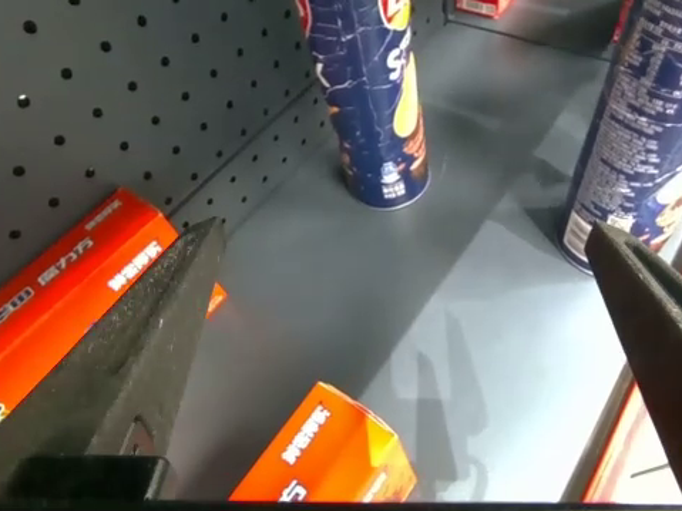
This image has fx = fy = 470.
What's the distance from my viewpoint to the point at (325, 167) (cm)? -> 40.0
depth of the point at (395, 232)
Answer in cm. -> 34.6
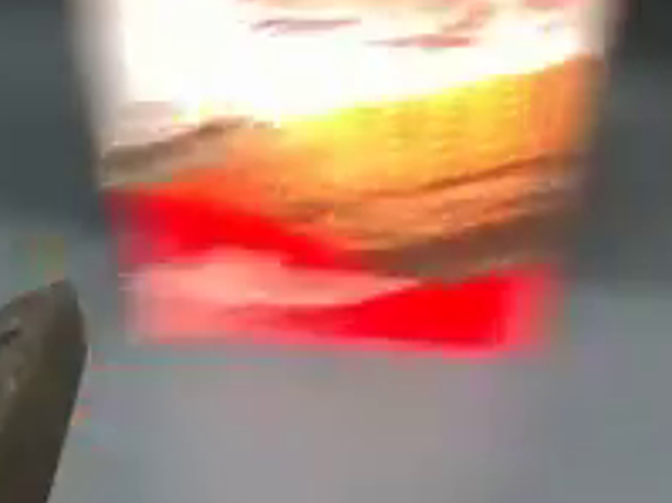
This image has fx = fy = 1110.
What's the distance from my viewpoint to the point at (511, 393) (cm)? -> 30.7
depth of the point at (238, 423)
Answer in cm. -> 29.8
